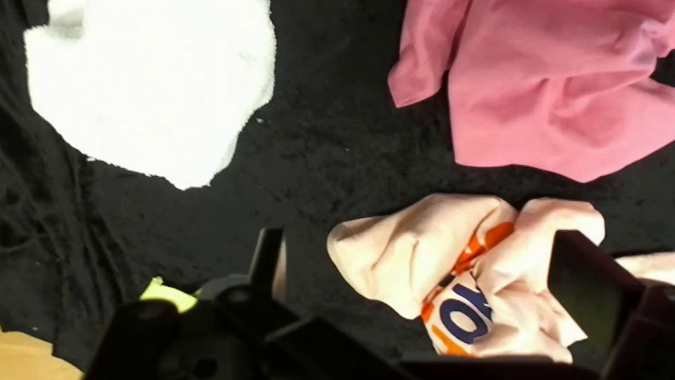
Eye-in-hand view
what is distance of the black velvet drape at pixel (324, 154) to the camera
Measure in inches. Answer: 16.3
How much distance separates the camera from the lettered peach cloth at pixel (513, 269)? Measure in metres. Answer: 0.387
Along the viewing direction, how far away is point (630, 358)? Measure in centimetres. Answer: 8.9
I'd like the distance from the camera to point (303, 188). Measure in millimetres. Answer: 429
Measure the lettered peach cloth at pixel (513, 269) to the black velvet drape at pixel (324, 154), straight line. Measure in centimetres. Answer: 17.4
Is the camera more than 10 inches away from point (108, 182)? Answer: Yep
